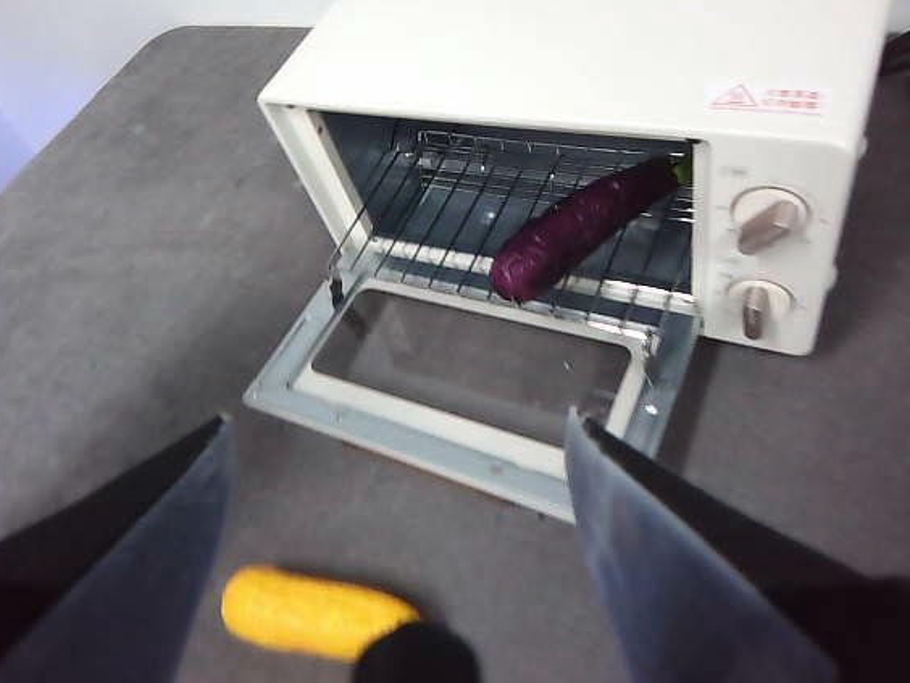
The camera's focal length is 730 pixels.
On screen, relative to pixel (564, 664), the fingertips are higher.
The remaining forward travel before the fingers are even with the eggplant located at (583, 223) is 13 in.
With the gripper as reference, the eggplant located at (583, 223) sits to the right.
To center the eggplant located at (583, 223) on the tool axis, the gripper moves 4 in to the right and 2 in down.
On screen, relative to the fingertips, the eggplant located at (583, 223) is higher.
